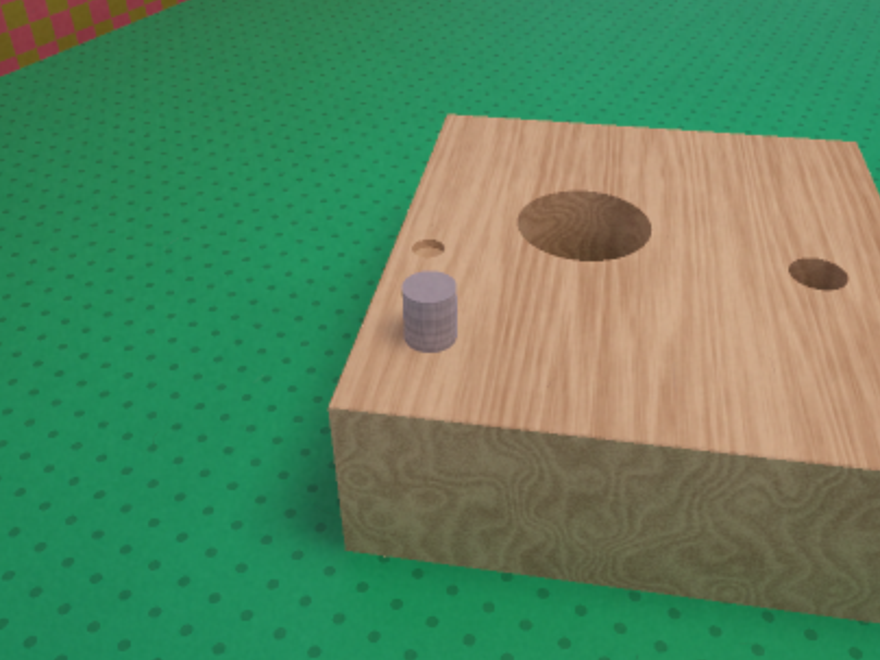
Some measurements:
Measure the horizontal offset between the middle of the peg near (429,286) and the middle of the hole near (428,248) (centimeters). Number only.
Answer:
5
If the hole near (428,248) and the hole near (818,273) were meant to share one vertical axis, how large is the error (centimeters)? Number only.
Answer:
12
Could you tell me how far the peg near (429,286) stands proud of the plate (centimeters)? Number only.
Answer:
2
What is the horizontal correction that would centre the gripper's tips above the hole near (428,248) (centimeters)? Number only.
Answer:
20
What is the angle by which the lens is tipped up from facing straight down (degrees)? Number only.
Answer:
51
